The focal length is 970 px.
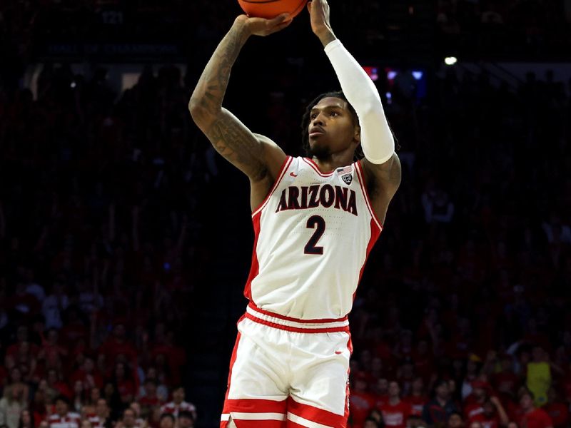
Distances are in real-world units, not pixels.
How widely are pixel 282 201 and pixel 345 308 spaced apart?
22.9 inches

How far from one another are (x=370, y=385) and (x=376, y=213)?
750 centimetres

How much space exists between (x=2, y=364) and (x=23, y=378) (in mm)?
695

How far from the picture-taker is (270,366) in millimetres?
4371

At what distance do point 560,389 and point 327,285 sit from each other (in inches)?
337

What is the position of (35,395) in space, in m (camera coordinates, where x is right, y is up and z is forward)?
(-3.03, -2.20, 11.71)

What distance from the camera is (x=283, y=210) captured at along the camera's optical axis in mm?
4508

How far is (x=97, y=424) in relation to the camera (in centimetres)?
1124

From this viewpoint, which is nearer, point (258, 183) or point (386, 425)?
point (258, 183)

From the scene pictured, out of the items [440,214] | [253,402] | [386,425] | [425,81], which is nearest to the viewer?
[253,402]

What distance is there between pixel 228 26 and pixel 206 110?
12368 mm

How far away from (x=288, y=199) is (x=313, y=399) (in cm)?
92

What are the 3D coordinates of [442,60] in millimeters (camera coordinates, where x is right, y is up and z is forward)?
(2886, 2833, 17828)

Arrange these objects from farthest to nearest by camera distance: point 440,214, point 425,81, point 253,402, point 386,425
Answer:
1. point 425,81
2. point 440,214
3. point 386,425
4. point 253,402

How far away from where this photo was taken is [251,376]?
434cm

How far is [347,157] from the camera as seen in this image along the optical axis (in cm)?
479

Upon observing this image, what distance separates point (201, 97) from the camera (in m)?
4.39

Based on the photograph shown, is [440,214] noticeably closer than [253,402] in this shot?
No

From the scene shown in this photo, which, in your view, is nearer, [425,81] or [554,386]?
[554,386]

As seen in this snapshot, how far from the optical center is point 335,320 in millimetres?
4512

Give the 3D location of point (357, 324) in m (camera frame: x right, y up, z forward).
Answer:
(0.97, -1.47, 12.91)

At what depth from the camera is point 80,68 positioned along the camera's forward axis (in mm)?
18328

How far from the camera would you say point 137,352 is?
1261 cm
